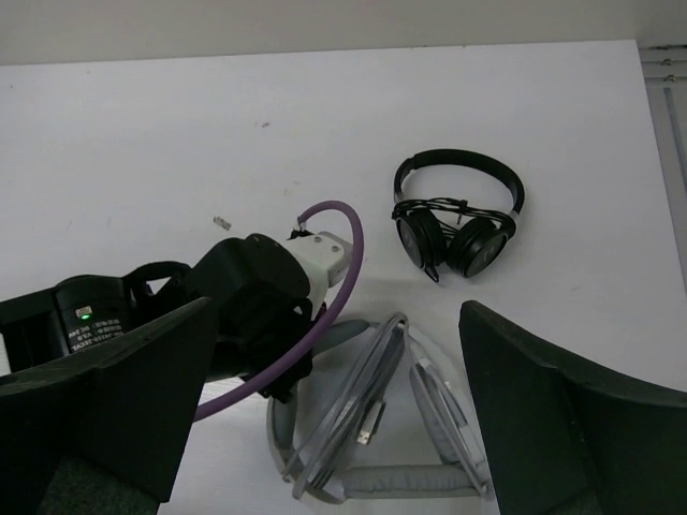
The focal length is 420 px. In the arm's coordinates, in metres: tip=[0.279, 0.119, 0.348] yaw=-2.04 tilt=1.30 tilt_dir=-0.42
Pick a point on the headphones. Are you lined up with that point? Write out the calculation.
Headphones: at (429, 483)
Spot straight below the gripper: (404, 399)
Offset right in the picture: about 0.023 m
Offset up in the picture: about -0.075 m
Picture right, in the arm's axes = (cos(yaw), sin(yaw)) = (cos(-2.04), sin(-2.04)) = (-0.452, -0.892)
Picture up, in the arm's axes = (-sin(yaw), cos(yaw)) = (0.892, -0.452)
Move = offset right * picture right + offset up * picture up = 0.023 * (-0.452, -0.892) + (-0.075) * (0.892, -0.452) = (-0.077, 0.013) m
Target = tip + move = (0.279, 0.119) + (-0.077, 0.013) = (0.202, 0.132) m
Distance to move = sqrt((-0.077)^2 + 0.013^2) = 0.078 m
Lined up (within 0.02 m)? 0.078 >= 0.02, so no
